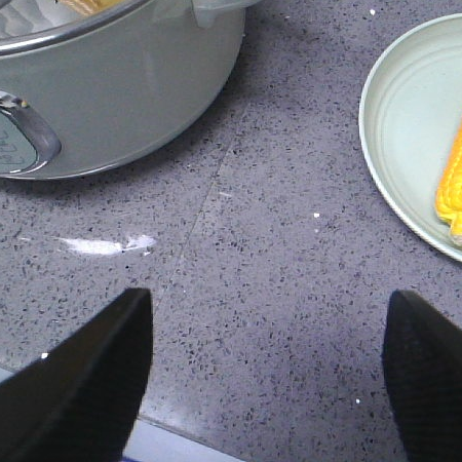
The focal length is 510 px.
Looking at this image, would you say the pot at pixel (x=60, y=92) sits within 79 millimetres of the gripper's fingertips in a direct line?

No

Where is the pot at pixel (x=60, y=92) relative to the plate at pixel (x=420, y=86) in the image, left or right?

left

If the pot at pixel (x=60, y=92) were pushed to the plate at pixel (x=420, y=86), would it move closer to the viewer or farther from the viewer?

farther

